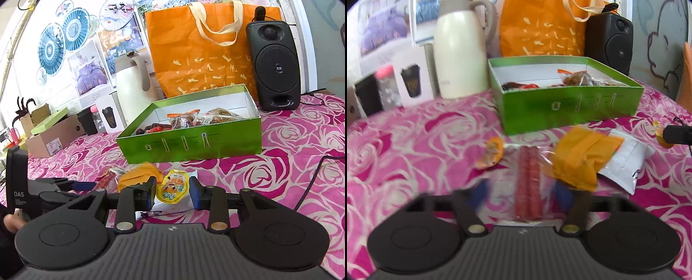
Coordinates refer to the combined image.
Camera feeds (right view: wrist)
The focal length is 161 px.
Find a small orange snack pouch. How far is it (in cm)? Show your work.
Position in the image: (492, 155)
Endpoints: (484, 168), (500, 137)
Span in pixels = √((500 - 484)² + (168 - 137)²) = 35 px
True span ≈ 4.0 cm
Distance from the camera = focal length × true span / span in pixels = 161 × 4.0 / 35 = 18.4 cm
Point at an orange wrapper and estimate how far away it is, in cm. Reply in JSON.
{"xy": [581, 160], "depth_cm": 14.8}
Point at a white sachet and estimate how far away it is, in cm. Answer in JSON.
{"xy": [625, 165], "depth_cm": 14.9}
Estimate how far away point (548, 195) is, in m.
0.14
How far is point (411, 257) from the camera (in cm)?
3.4
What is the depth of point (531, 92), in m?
0.19
